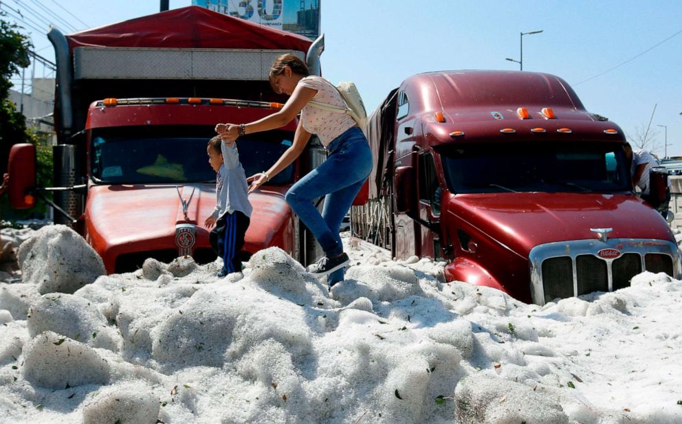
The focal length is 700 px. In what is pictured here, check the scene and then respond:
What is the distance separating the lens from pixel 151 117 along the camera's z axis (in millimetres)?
6867

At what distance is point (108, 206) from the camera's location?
6.24 metres

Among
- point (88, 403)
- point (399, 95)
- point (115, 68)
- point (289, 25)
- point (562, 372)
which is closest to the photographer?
point (88, 403)

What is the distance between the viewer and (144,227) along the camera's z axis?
18.3ft

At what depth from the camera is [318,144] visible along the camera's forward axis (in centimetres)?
717

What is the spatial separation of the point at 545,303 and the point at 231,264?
2918 mm

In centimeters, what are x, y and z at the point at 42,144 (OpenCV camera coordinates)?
(-1689, -381, 3941)

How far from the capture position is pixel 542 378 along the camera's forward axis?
354cm

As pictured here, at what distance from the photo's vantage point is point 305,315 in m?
3.81

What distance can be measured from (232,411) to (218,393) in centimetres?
18

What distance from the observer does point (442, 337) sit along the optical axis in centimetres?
361

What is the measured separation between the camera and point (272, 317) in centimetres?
358

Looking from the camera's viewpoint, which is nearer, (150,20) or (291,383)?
(291,383)

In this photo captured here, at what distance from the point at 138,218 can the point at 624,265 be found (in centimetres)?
432

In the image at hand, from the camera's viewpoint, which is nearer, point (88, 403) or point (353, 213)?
point (88, 403)

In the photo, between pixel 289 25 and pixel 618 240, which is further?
pixel 289 25

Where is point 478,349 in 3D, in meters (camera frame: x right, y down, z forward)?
(0.72, 0.73, 3.68)

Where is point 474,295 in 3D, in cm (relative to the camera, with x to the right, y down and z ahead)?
(98, 61, 513)

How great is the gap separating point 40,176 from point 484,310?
27590 mm

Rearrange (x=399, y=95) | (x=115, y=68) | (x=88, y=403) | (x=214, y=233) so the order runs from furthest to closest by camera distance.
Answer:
(x=399, y=95)
(x=115, y=68)
(x=214, y=233)
(x=88, y=403)

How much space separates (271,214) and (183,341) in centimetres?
266

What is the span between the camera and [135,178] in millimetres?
6785

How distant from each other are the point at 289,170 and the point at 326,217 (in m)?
2.45
